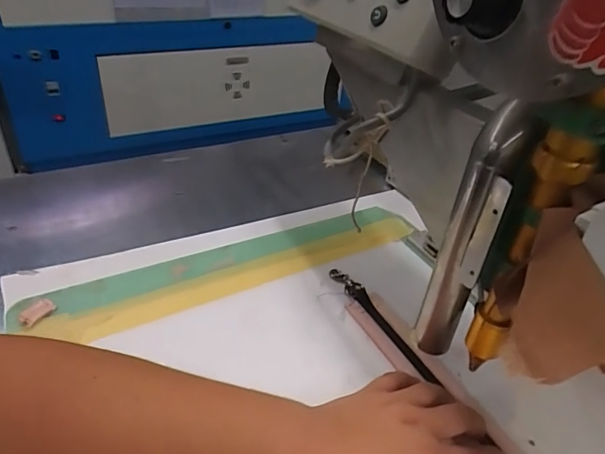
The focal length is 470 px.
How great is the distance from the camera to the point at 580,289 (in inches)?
9.12

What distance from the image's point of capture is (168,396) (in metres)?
0.310

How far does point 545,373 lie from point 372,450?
139mm

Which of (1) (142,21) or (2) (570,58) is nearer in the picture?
(2) (570,58)

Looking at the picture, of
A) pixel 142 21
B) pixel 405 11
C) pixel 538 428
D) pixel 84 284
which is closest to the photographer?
pixel 538 428

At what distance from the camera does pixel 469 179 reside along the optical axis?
306mm

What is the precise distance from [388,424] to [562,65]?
255 mm

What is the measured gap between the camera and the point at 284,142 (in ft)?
2.681

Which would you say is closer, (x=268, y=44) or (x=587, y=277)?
(x=587, y=277)

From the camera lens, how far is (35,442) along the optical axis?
0.913 ft

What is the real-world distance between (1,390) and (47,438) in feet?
0.131

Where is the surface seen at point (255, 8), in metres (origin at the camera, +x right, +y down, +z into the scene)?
(-0.162, -0.755, 1.598)

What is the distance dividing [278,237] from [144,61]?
1.287m

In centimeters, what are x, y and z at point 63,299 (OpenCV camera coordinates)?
(-24.8, 7.5, 48.0)

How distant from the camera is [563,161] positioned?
0.855ft

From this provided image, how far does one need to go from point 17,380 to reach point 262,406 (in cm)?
15.4

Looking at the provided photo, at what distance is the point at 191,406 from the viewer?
1.018ft

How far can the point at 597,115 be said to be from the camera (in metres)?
0.237

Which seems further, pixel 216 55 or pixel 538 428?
pixel 216 55

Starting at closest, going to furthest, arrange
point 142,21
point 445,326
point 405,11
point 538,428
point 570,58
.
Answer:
point 570,58, point 538,428, point 405,11, point 445,326, point 142,21

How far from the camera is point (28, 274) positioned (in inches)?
19.48

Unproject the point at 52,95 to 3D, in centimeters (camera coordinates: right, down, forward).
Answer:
(-83.4, -43.7, 153.3)

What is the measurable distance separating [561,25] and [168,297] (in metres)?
0.417
